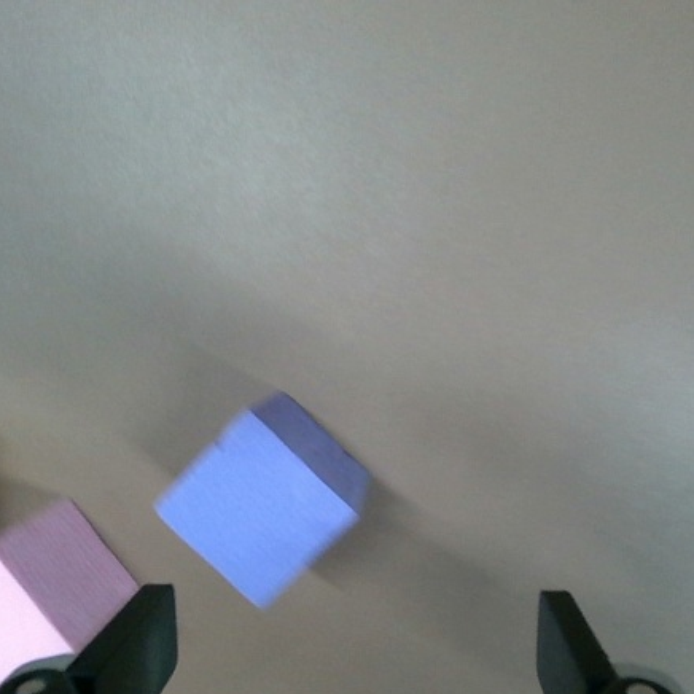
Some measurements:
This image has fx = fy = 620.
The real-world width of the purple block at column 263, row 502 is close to 8.0 cm.
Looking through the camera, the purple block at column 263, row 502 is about 24.7 cm away.
